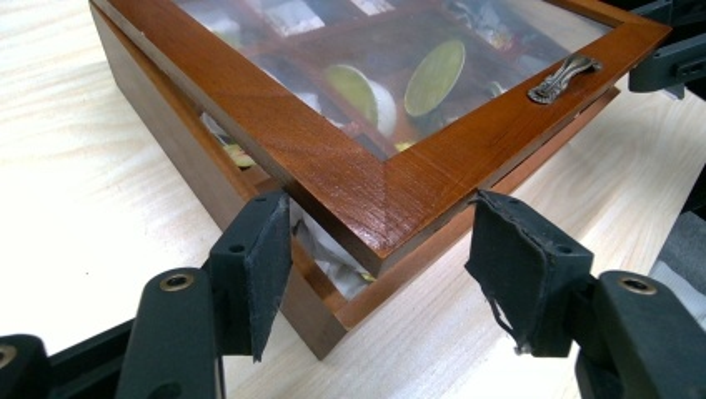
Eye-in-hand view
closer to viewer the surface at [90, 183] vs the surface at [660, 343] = The surface at [660, 343].
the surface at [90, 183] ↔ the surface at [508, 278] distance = 19 cm.
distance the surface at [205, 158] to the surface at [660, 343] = 13 cm.
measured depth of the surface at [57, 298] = 14 cm.
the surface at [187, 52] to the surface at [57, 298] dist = 11 cm.
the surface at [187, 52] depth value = 13 cm.
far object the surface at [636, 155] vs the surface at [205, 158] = The surface at [636, 155].
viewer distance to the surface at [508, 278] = 8 cm.
